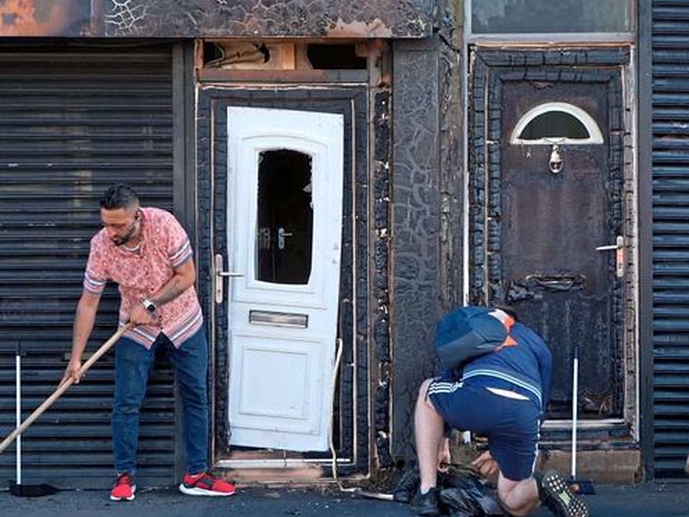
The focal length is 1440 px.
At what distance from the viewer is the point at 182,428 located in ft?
27.8

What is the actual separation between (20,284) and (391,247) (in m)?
2.20

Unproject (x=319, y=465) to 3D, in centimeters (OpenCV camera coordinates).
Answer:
(-15, 123, 856)

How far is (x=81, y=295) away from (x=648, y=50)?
11.9 ft

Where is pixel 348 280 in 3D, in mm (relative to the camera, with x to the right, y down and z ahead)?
(25, 131, 8518)

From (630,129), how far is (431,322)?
1647 millimetres

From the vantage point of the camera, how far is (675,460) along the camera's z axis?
27.9 ft

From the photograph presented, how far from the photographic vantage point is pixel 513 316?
7.56 metres

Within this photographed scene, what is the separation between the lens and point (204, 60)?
8.54m

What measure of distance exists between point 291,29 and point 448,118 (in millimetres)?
1069

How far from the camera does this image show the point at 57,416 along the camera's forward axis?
27.9 ft

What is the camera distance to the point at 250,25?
8.19 metres

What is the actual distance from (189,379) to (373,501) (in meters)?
1.25

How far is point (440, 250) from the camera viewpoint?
27.6 ft

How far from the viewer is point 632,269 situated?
27.9ft

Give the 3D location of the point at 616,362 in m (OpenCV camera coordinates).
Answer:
(1.62, 0.62, 8.57)

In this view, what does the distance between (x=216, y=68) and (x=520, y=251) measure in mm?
2108

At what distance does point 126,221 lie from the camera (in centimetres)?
771
